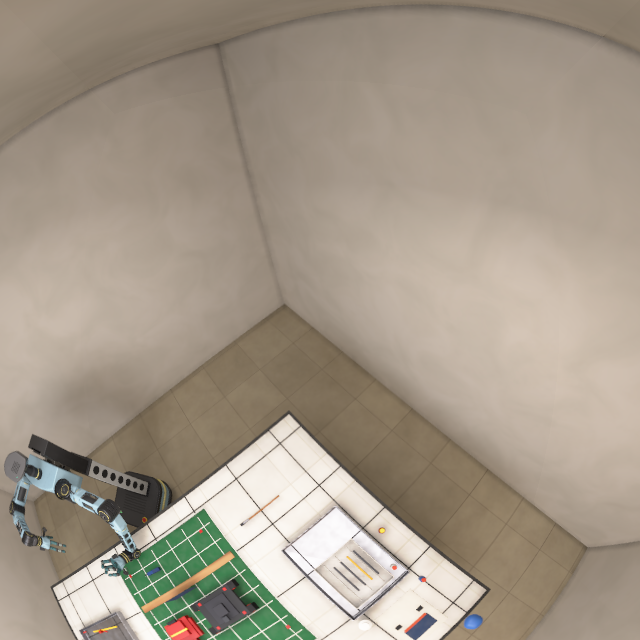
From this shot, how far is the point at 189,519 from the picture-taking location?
1.225 meters

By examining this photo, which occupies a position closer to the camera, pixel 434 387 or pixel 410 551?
pixel 410 551

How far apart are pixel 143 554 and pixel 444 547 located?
6.218ft

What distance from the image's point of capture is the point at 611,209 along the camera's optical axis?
53.2 cm

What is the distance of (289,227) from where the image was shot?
207.4 cm

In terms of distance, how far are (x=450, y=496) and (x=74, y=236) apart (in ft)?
9.950

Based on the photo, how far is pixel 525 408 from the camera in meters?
1.265

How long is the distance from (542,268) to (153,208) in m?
2.083

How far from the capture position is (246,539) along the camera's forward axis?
1.165m

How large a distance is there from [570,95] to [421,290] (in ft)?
3.600

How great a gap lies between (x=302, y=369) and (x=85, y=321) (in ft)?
5.927

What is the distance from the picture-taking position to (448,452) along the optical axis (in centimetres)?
202.2

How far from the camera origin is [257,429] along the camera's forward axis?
7.603 ft

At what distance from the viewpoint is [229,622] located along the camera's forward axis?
33.24 inches

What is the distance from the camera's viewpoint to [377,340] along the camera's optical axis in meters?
2.089

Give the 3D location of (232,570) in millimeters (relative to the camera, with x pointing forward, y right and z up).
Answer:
(1058, -414, -1185)

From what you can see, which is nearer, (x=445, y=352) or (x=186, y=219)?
(x=445, y=352)

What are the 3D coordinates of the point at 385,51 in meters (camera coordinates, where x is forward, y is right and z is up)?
(0.746, 0.226, 0.927)

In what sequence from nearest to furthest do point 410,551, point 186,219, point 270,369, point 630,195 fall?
point 630,195
point 410,551
point 186,219
point 270,369

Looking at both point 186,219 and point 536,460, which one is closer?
point 536,460

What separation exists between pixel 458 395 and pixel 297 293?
63.54 inches

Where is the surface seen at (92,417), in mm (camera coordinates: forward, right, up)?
(2073, -2009, -861)

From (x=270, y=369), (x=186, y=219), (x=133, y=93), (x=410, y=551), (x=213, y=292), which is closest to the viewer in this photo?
(x=410, y=551)
